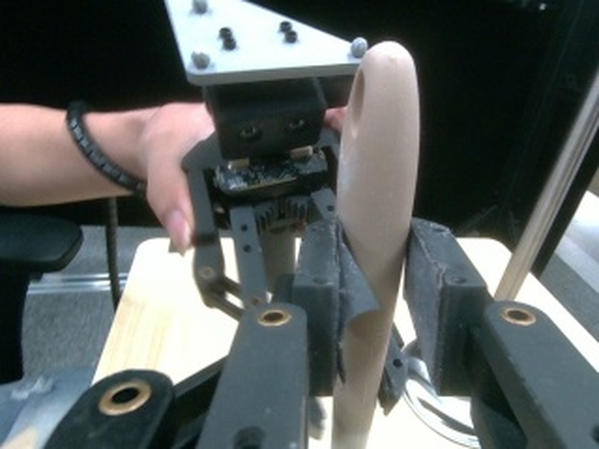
<question>In this picture, how far from the camera is the handle, in inches? Leave out the unit.</question>
<answer>3.3</answer>
